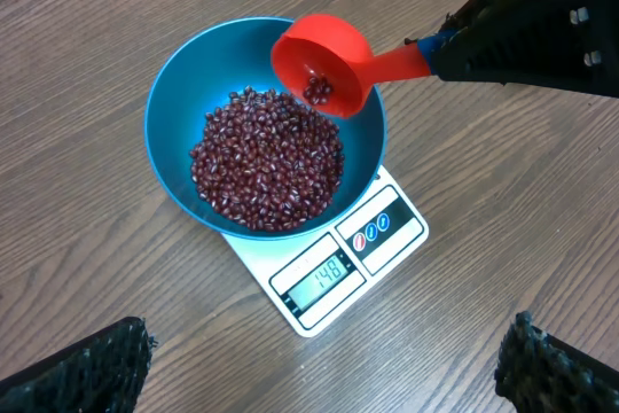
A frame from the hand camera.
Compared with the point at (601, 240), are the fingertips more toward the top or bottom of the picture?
bottom
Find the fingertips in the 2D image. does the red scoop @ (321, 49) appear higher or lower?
higher
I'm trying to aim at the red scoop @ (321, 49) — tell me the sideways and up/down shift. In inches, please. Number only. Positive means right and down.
[-0.2, -2.4]
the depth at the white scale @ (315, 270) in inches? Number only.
12.7
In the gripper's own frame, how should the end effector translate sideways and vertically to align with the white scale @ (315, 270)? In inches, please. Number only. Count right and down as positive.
[-0.5, 4.6]
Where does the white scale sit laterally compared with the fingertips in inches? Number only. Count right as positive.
-0.5
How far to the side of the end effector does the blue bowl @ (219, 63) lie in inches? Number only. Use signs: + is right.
-3.5
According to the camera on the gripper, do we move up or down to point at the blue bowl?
up
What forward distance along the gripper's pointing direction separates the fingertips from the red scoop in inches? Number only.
5.9
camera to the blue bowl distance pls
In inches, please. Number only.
11.7
